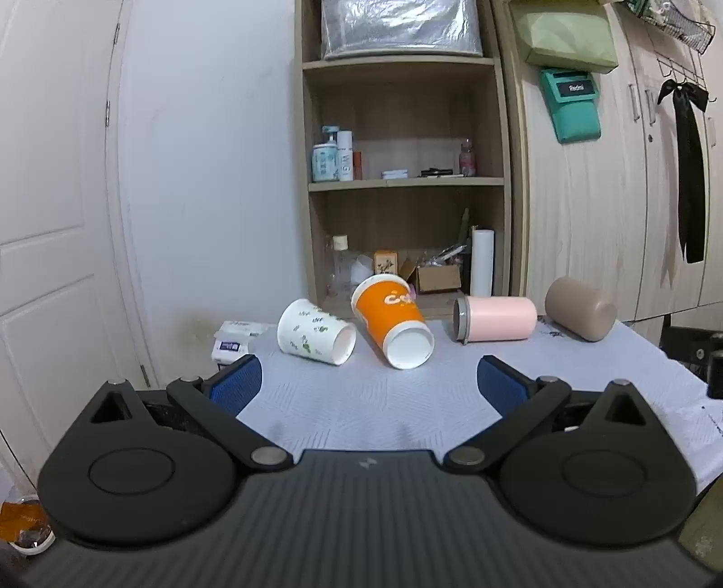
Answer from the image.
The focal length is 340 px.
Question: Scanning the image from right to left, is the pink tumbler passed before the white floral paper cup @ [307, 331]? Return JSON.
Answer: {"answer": "yes"}

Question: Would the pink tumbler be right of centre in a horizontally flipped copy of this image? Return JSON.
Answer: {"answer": "no"}

